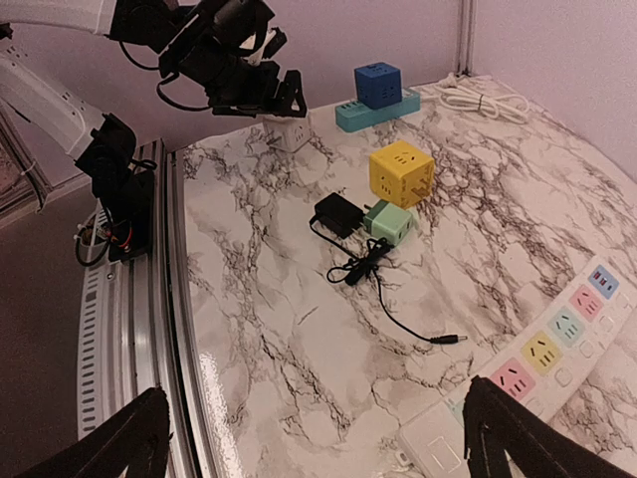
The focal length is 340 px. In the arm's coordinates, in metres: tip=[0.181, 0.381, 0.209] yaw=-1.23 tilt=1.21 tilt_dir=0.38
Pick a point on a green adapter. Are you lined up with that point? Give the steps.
Green adapter: at (388, 221)
Where the gripper would land if it went straight down: (342, 465)
Error right in the image ≈ 0.068 m
Error up in the image ≈ 0.242 m
Image right, in the arm's axes = (cos(yaw), sin(yaw)) = (cos(-1.23), sin(-1.23)) = (0.334, -0.942)
Image up, in the arm's axes = (-sin(yaw), cos(yaw)) = (0.942, 0.334)
Move = error right × image right + error up × image up = 0.068 × (0.334, -0.942) + 0.242 × (0.942, 0.334) = (0.251, 0.017) m
Target = tip + move = (0.181, 0.381) + (0.251, 0.017) = (0.432, 0.398) m
Length of the move = √(0.251² + 0.017²) = 0.252 m
Lined up (within 0.02 m)? 0.252 ≥ 0.02, so no
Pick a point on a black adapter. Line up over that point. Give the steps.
Black adapter: at (336, 213)
Where the gripper would land if it went straight down: (342, 465)
Error right in the image ≈ 0.011 m
Error up in the image ≈ 0.265 m
Image right, in the arm's axes = (cos(yaw), sin(yaw)) = (cos(-1.23), sin(-1.23)) = (0.334, -0.942)
Image up, in the arm's axes = (-sin(yaw), cos(yaw)) = (0.942, 0.334)
Move = error right × image right + error up × image up = 0.011 × (0.334, -0.942) + 0.265 × (0.942, 0.334) = (0.253, 0.078) m
Target = tip + move = (0.181, 0.381) + (0.253, 0.078) = (0.434, 0.459) m
Length of the move = √(0.253² + 0.078²) = 0.265 m
Lined up before the move (within 0.02 m)? 0.265 ≥ 0.02, so no
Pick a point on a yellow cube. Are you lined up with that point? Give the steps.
Yellow cube: at (401, 169)
Where the gripper would land if it went straight down: (342, 465)
Error right in the image ≈ 0.090 m
Error up in the image ≈ 0.291 m
Image right, in the arm's axes = (cos(yaw), sin(yaw)) = (cos(-1.23), sin(-1.23)) = (0.334, -0.942)
Image up, in the arm's axes = (-sin(yaw), cos(yaw)) = (0.942, 0.334)
Move = error right × image right + error up × image up = 0.090 × (0.334, -0.942) + 0.291 × (0.942, 0.334) = (0.304, 0.012) m
Target = tip + move = (0.181, 0.381) + (0.304, 0.012) = (0.485, 0.393) m
Length of the move = √(0.304² + 0.012²) = 0.304 m
Lined up (within 0.02 m)? 0.304 ≥ 0.02, so no
